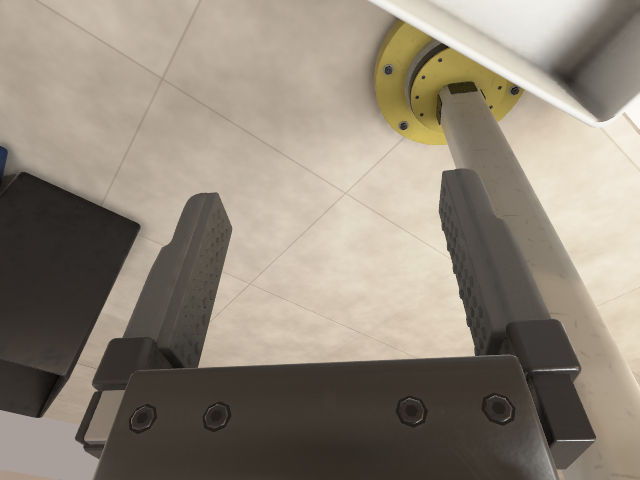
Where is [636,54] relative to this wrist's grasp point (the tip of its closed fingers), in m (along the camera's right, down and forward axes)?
(0.151, -0.078, 0.066)

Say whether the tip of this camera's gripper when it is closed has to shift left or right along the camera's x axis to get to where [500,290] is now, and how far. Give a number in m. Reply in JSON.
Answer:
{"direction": "right", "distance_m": 0.036}

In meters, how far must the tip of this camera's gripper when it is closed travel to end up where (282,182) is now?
1.130

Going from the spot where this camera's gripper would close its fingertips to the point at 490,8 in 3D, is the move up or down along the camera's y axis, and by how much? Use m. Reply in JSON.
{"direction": "up", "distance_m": 0.105}

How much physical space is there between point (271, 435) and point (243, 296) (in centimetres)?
166.0

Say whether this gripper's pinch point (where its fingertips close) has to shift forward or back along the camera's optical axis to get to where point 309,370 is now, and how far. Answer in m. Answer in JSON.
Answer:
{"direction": "back", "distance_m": 0.060}

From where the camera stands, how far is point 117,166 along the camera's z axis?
3.980 feet

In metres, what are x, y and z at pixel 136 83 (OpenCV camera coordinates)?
(-0.467, -0.398, 1.024)

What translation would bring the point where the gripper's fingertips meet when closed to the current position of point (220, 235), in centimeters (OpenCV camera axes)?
(-3.5, 1.1, -0.3)

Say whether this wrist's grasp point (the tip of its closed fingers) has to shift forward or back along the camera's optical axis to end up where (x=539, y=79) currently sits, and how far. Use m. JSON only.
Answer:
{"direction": "forward", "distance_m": 0.070}

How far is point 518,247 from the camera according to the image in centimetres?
9.5

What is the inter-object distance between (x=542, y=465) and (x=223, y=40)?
1049mm

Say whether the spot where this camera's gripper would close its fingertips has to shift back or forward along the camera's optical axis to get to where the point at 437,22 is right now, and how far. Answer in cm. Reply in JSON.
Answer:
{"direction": "forward", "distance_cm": 4.8}

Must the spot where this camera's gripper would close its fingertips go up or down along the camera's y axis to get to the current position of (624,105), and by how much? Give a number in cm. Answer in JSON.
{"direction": "up", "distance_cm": 5.2}

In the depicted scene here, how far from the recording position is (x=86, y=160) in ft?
3.937

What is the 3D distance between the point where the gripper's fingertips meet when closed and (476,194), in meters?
0.044

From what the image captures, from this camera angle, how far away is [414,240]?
141.2cm

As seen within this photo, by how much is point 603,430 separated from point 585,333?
10.6cm

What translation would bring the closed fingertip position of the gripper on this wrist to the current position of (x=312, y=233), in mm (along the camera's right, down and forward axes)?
(-29, -10, 1270)

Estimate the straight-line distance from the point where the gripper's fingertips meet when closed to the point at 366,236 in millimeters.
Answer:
1284
